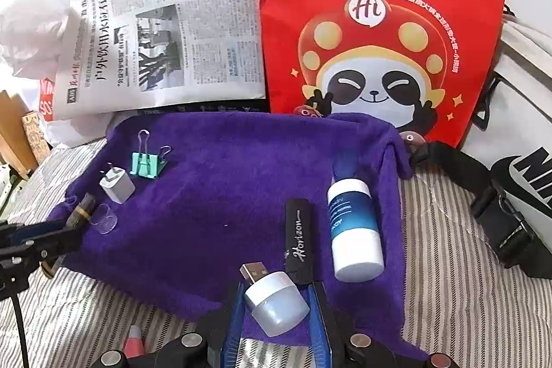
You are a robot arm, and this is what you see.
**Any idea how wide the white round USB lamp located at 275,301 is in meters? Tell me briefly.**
0.022 m wide.

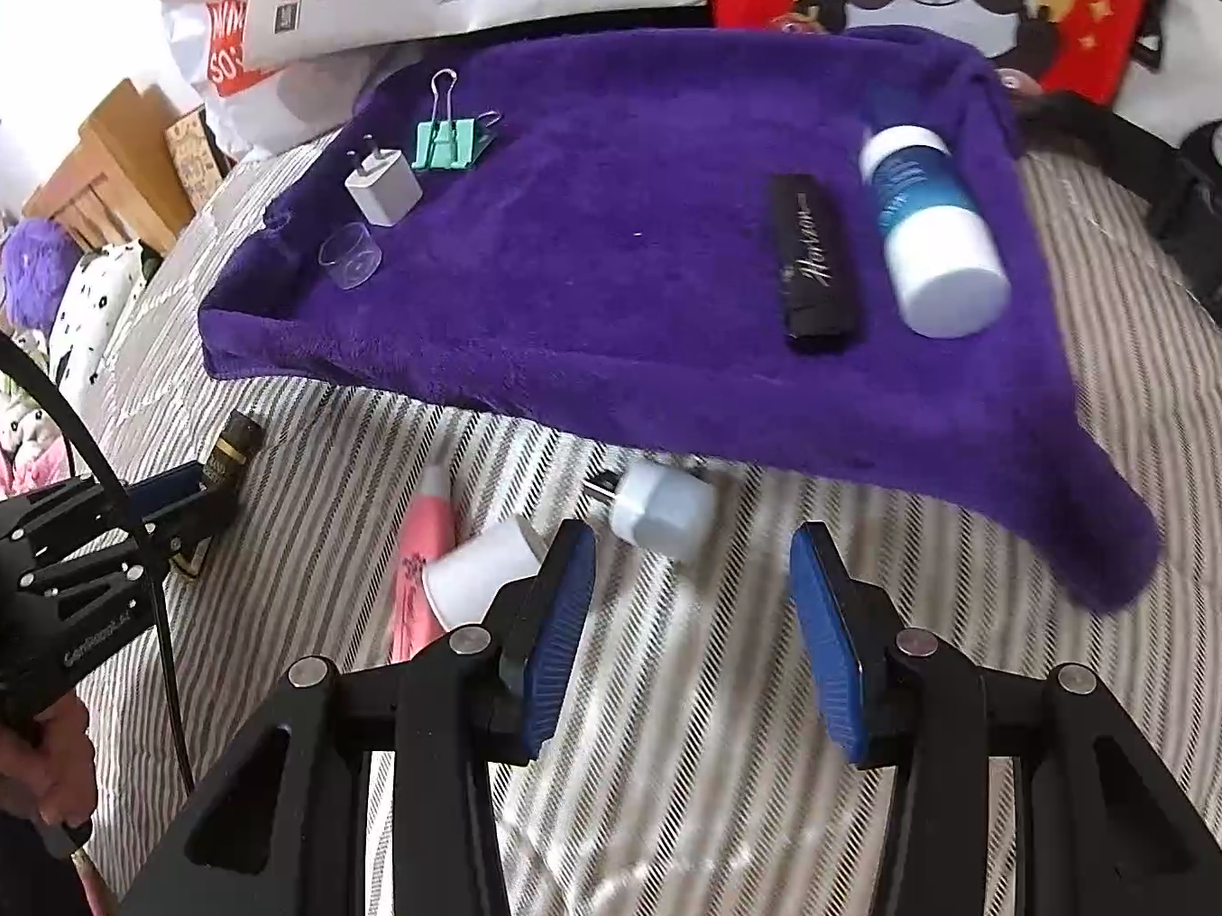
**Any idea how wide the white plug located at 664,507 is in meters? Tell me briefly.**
0.021 m wide.

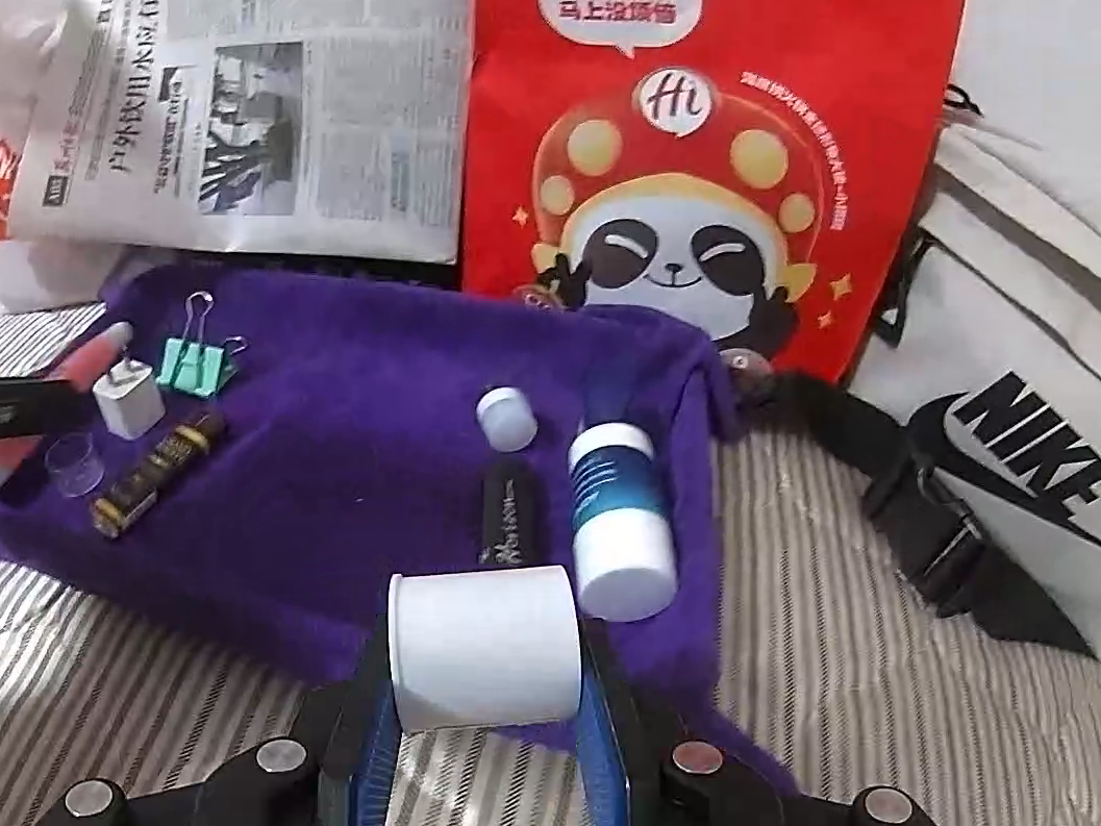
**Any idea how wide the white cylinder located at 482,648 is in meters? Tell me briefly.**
0.031 m wide.

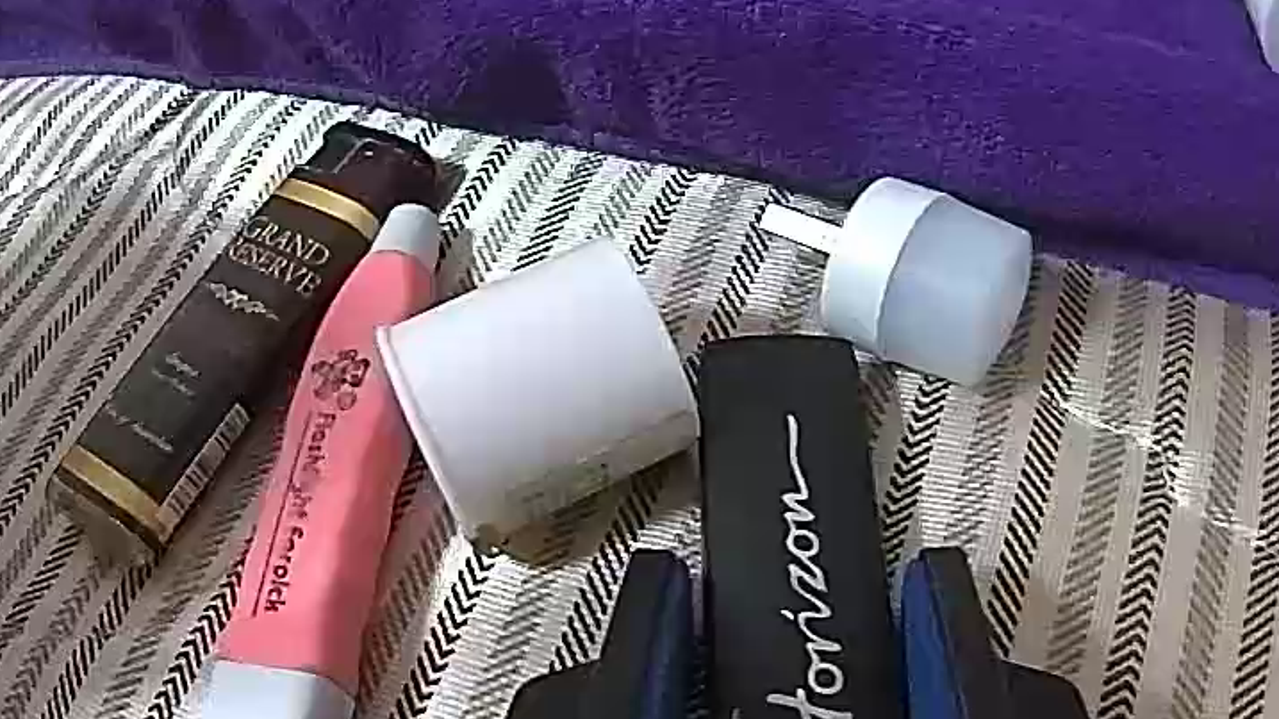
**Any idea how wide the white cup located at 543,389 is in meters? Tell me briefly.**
0.031 m wide.

